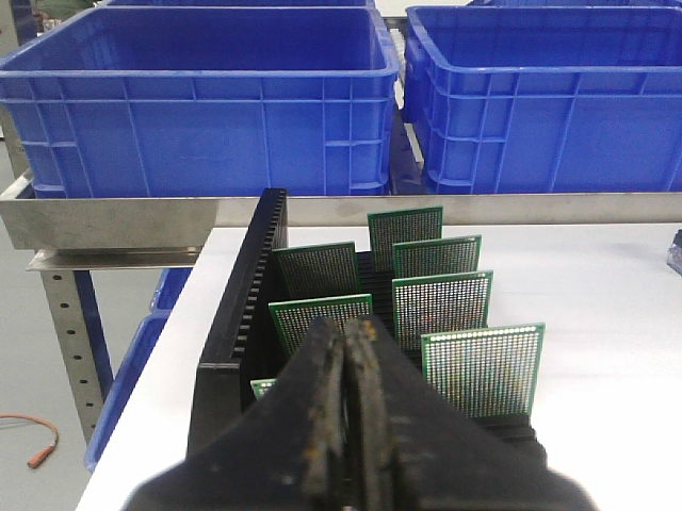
how much deeper in the frame is pixel x=388, y=277 than the black slotted rack seen at x=237, y=320
Measure in inches.
6.6 inches

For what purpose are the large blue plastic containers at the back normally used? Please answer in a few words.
Storing and carrying items

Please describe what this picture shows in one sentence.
A dark gripper reaches toward a black rack holding several thin green panels on a white tabletop, with two large blue plastic bins on a metal frame behind it.

Depth check: which is nearer the camera, pixel x=477, y=355 or pixel x=437, y=268?
pixel x=477, y=355

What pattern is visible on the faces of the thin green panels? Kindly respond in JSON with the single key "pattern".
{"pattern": "grid of small, light-coloured dots"}

